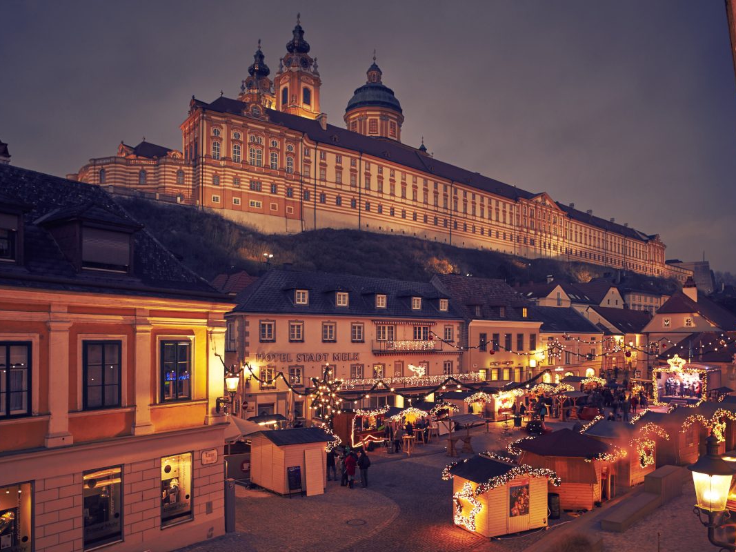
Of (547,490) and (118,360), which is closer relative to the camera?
(118,360)

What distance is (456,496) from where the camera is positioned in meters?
18.6

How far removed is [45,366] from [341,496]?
1156 centimetres

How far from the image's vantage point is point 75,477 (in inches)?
583

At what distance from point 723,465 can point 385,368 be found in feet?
115

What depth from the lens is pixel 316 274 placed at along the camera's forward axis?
4199 cm

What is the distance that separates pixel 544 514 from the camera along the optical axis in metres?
18.6

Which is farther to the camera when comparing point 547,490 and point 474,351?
point 474,351

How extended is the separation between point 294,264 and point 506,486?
64.2m

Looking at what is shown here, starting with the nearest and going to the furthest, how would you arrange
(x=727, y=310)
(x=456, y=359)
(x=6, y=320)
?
(x=6, y=320), (x=456, y=359), (x=727, y=310)

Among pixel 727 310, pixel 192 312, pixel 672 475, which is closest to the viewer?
pixel 192 312

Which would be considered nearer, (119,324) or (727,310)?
(119,324)

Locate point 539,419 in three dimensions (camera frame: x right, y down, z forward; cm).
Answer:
(992, 829, 3483)

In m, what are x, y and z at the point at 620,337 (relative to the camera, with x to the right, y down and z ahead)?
(27.95, 6.83, 66.30)

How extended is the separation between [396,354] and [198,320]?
85.4 feet

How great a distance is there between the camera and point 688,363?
4225 cm

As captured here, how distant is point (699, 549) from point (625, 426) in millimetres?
7931

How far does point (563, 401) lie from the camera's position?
40086 mm

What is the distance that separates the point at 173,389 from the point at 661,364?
157 feet

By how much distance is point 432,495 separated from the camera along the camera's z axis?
22005 millimetres

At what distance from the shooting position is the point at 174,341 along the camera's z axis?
17.4m

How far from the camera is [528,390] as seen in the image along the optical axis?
39.5 metres

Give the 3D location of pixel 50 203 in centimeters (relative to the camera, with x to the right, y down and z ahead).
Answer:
(-898, -206, 1738)
